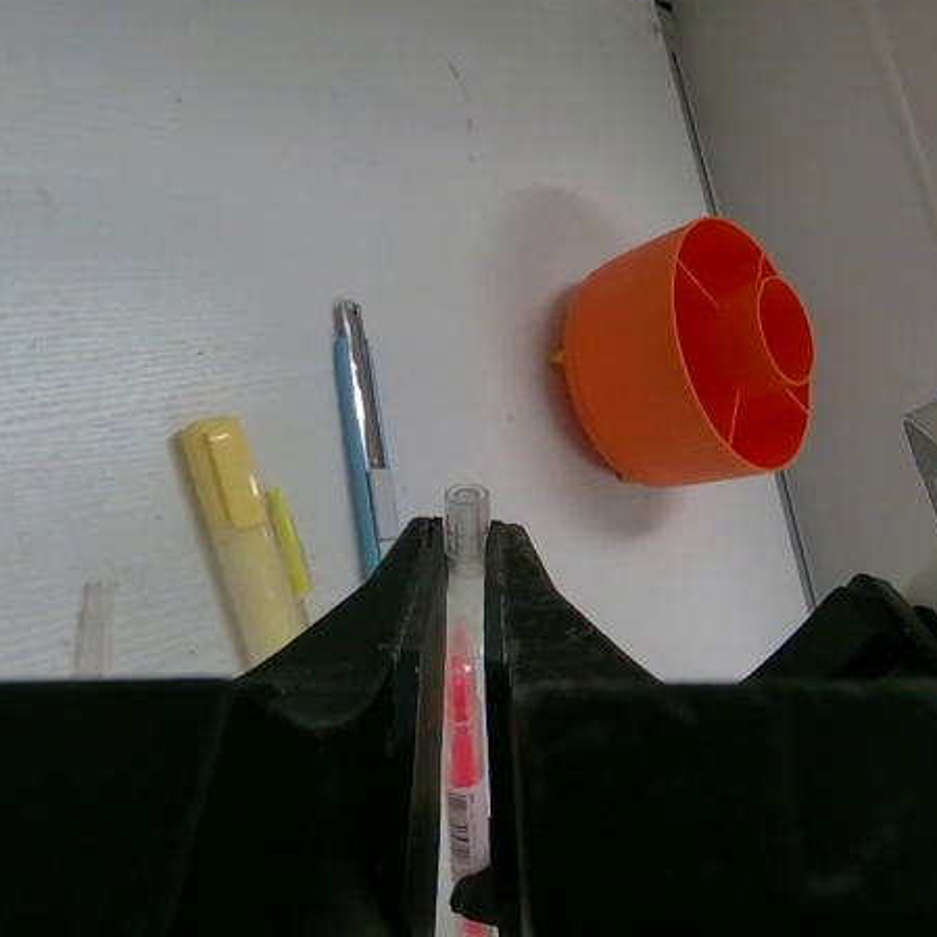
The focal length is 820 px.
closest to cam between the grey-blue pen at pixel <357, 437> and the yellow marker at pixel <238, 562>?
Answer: The yellow marker.
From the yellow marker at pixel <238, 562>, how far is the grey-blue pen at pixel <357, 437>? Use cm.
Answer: 8.2 centimeters.
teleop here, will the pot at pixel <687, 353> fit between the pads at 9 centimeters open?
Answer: No.
